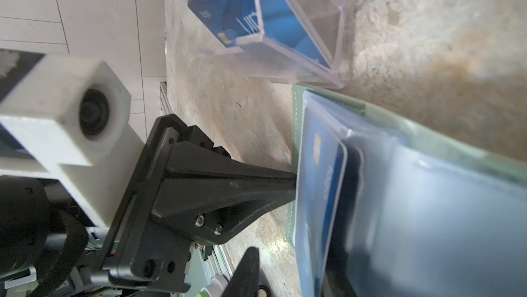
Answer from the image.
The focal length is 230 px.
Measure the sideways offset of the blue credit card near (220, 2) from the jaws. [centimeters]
Left 3.0 cm.
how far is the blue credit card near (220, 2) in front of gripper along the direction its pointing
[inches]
2.7 in.
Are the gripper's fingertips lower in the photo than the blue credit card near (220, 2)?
Yes.
